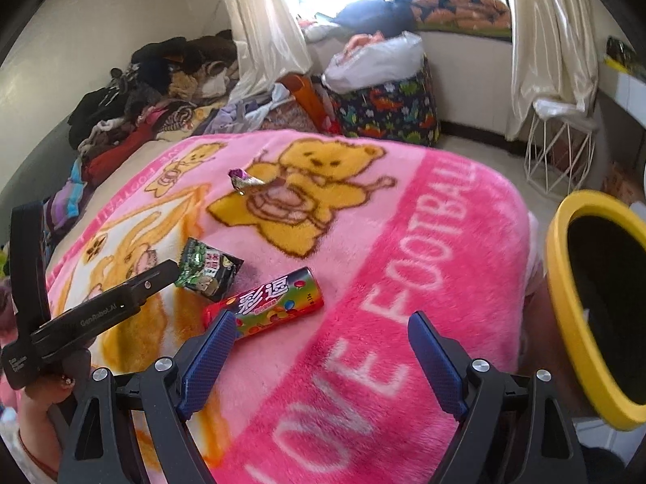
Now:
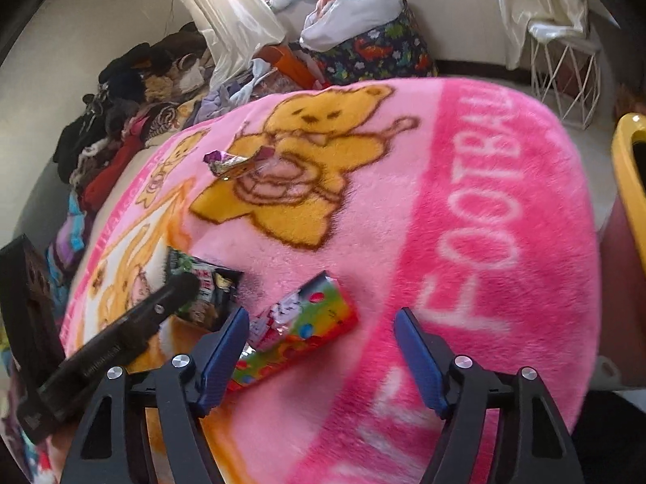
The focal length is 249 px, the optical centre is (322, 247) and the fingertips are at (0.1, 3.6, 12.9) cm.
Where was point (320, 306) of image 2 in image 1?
[301, 290]
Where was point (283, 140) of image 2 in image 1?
[293, 175]
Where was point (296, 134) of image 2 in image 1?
[303, 172]
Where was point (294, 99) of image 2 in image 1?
[307, 141]
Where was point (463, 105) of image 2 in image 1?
[433, 174]
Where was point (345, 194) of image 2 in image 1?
[330, 225]
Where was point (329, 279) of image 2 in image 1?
[310, 272]
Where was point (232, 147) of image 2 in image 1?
[250, 169]
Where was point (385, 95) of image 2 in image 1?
[378, 156]
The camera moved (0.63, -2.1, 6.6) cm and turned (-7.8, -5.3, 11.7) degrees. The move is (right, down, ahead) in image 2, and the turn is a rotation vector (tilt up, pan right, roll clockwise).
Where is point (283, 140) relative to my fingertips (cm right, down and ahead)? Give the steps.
Same point in image 1: (293, 175)
Lens distortion: small
With the camera's turn undone = (293, 175) rotated by (7.8, 5.3, -11.7) degrees = (297, 143)
Parallax in x = 297 − 283 = 14 px
Pixels from centre = 297 − 322 = -25 px
Depth = (focal length × move right − pixels from centre × move ahead) ÷ parallax = (249 × 0.63 − (-25) × 6.6) ÷ 14 = (156.87 − (-165)) ÷ 14 = 321.87 ÷ 14 = 23.0 cm
Right of the camera ≈ -3.9 cm
Down from the camera ≈ -10.7 cm
From the fingertips = (right, down, depth) − fingertips = (-3.9, -10.7, 23.0) − (0.1, 3.6, 12.9) = (-4.0, -14.3, 10.1) cm
Would the fingertips close on that exact spot? no
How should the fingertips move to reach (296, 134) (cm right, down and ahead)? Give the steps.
Same point in image 1: (303, 172)
Lens distortion: small
With the camera's turn undone = (303, 172) rotated by (7.8, 5.3, -11.7) degrees = (307, 137)
Parallax in x = 307 − 296 = 11 px
Pixels from centre = 307 − 322 = -15 px
Depth = (focal length × move right − pixels from centre × move ahead) ÷ parallax = (249 × 0.63 − (-15) × 6.6) ÷ 11 = (156.87 − (-99)) ÷ 11 = 255.87 ÷ 11 = 23.3 cm
Right of the camera ≈ -2.7 cm
Down from the camera ≈ -11.5 cm
From the fingertips = (right, down, depth) − fingertips = (-2.7, -11.5, 23.3) − (0.1, 3.6, 12.9) = (-2.8, -15.1, 10.4) cm
Would the fingertips close on that exact spot? no
